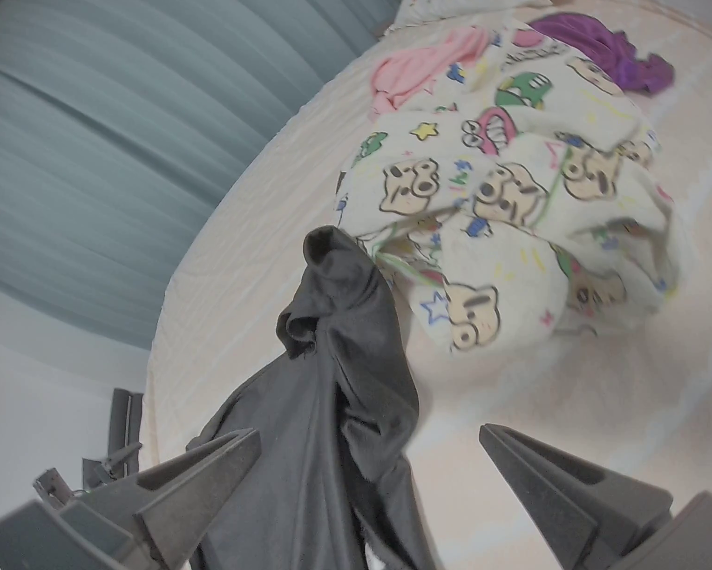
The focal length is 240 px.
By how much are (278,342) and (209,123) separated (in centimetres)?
131.4

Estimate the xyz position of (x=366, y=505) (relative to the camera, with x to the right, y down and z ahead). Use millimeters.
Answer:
(6, 149, 124)

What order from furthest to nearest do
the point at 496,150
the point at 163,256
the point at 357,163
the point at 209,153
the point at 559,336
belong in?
1. the point at 163,256
2. the point at 209,153
3. the point at 357,163
4. the point at 496,150
5. the point at 559,336

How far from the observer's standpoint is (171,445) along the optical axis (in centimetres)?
40.2

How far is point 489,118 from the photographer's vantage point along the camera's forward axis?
14.9cm

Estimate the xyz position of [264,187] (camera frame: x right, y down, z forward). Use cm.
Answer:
(-23.6, -25.6, 59.2)

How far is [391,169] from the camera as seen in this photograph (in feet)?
0.519

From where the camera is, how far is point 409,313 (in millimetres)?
180

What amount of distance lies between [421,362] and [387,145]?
0.564 feet

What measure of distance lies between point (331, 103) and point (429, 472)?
793mm

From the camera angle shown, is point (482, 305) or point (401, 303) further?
point (401, 303)

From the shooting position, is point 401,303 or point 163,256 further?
point 163,256

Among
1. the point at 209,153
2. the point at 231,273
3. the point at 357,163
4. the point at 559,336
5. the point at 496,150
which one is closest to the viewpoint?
the point at 559,336

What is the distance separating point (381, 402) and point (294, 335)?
0.083 m

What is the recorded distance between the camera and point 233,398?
283mm

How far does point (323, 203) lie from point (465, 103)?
22.4 cm

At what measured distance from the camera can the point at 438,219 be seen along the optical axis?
0.152 m

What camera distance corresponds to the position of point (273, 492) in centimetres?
18.1

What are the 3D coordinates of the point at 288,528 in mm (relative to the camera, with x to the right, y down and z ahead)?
(-66, 224, 154)

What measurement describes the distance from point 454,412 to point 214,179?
1.528 m

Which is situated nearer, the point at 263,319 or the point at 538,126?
the point at 538,126

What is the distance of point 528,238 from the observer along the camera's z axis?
11.4cm

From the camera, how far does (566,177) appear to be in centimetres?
10.4
